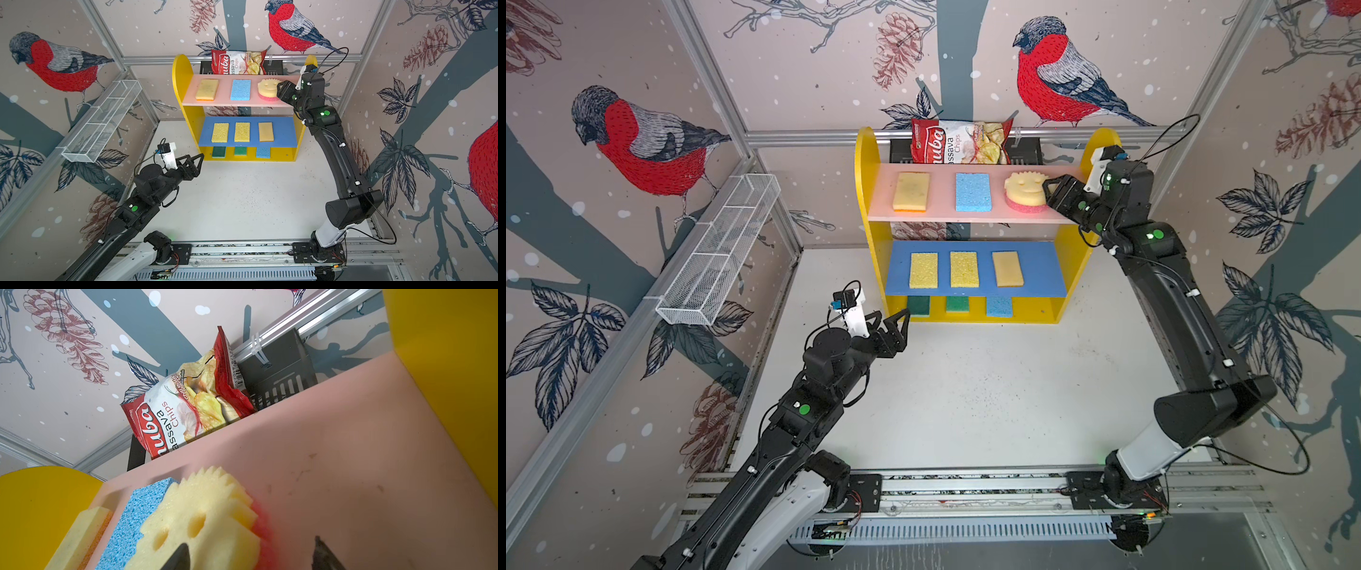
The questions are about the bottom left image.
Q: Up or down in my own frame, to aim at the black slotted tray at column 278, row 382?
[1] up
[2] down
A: [1] up
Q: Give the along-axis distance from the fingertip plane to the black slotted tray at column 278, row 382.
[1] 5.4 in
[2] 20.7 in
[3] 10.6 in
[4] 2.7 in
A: [3] 10.6 in
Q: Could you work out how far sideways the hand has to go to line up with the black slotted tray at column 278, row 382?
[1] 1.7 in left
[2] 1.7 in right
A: [2] 1.7 in right
